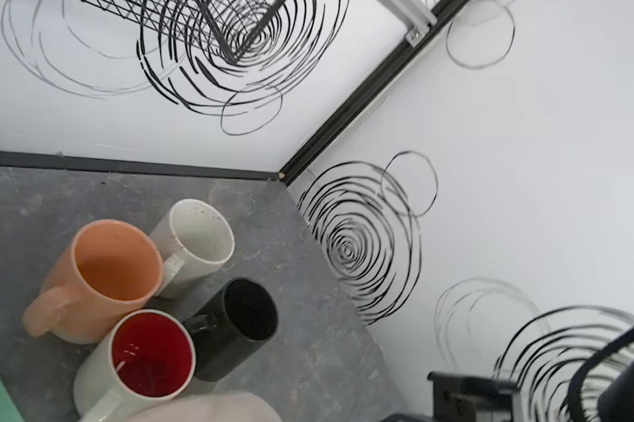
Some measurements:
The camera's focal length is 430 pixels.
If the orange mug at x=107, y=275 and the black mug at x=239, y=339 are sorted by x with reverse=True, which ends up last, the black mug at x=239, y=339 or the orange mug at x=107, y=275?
the orange mug
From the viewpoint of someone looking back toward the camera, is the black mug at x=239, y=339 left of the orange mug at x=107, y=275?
yes
